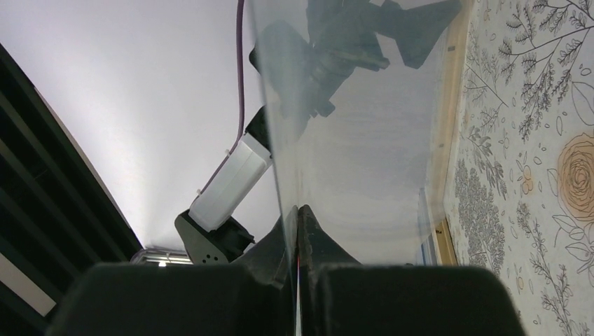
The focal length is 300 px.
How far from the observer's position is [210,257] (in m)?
0.495

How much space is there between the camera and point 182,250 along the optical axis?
1060mm

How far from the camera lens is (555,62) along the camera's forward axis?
154 mm

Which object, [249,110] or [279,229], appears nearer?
[279,229]

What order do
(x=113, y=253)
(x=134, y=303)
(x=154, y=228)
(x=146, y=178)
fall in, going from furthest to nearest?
(x=113, y=253)
(x=154, y=228)
(x=146, y=178)
(x=134, y=303)

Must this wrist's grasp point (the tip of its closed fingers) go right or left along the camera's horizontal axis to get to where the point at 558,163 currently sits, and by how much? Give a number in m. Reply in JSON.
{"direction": "right", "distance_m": 0.131}

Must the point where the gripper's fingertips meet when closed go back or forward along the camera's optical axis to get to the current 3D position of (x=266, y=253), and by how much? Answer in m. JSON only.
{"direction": "back", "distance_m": 0.065}

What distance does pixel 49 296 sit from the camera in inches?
70.84

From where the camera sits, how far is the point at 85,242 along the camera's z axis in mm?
2044

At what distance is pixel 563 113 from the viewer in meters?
0.147

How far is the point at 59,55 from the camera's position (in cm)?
67.7

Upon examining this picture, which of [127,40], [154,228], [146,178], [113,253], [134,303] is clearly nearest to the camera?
[134,303]

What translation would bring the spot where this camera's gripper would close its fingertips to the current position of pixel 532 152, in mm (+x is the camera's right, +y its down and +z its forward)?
(139, -30, 28)

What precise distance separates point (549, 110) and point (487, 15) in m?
0.131

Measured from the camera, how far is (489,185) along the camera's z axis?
0.246 metres

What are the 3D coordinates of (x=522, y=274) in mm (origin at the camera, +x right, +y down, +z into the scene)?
(142, 65, 191)

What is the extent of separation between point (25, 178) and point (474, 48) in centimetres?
225.0

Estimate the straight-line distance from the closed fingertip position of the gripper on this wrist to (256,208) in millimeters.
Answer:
701

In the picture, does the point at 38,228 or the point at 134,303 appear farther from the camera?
the point at 38,228

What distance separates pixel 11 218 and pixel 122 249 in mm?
811

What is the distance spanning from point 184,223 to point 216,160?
304mm

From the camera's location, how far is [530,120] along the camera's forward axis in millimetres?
179

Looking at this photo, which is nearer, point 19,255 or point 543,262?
point 543,262

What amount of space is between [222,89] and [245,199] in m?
0.311

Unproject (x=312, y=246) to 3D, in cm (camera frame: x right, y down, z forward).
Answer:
(0.4, 2.2, 8.9)

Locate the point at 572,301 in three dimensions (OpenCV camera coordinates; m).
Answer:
(0.129, 0.062, 0.142)

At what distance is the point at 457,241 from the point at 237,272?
37.6cm
